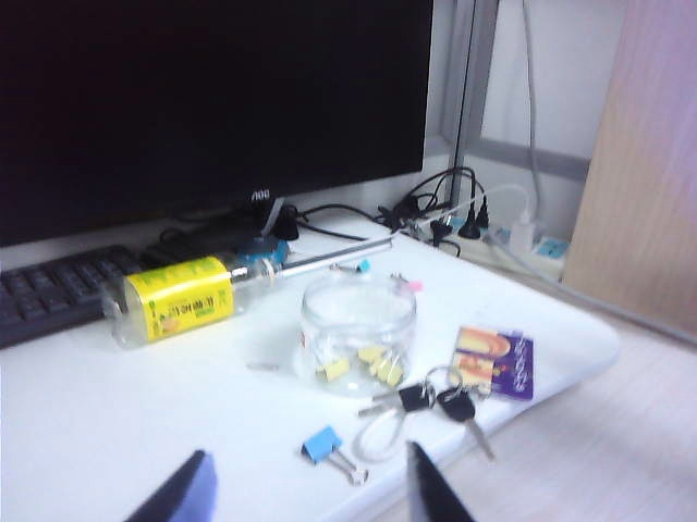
(1) If the yellow-labelled bottle at (154, 305) were pushed sideways toward the image's nearest edge, would it go right or left?
A) right B) left
Solution: B) left
(2) Reading the image from its top edge downward, does the blue binder clip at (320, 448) come before the yellow-labelled bottle at (154, 305)?
A) no B) yes
Solution: A) no
(3) To move the yellow-labelled bottle at (154, 305) off the picture by the shortest route, should it be slid right or left?
A) right B) left
Solution: B) left
